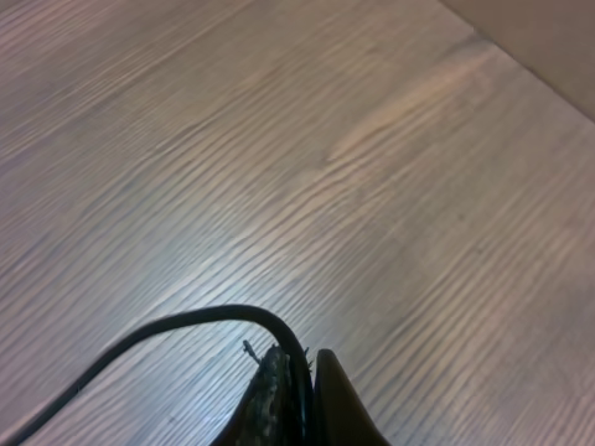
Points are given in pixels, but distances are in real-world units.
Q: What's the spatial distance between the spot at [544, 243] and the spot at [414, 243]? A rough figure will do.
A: 5 inches.
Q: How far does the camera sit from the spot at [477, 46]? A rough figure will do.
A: 18 inches.
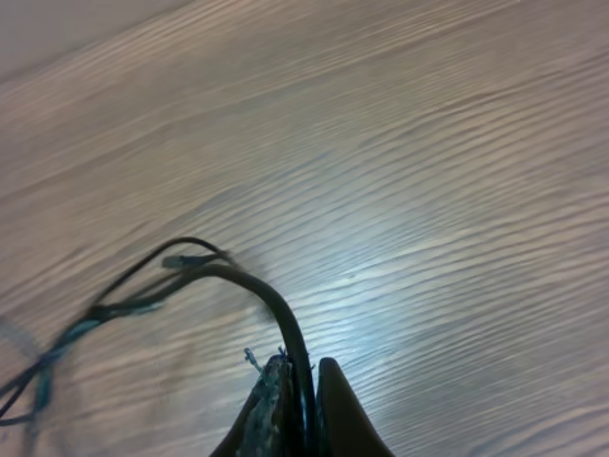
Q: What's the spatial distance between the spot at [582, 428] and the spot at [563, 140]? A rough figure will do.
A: 10 inches.
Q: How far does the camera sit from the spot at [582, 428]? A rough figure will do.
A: 12 inches.
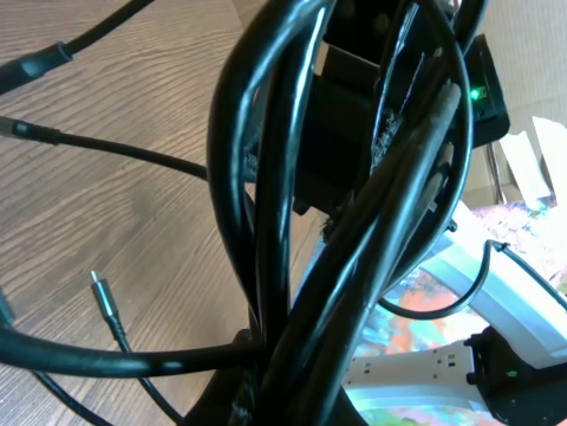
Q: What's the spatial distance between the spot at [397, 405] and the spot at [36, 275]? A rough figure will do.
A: 17 inches.
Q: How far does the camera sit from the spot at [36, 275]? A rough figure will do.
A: 15 inches.
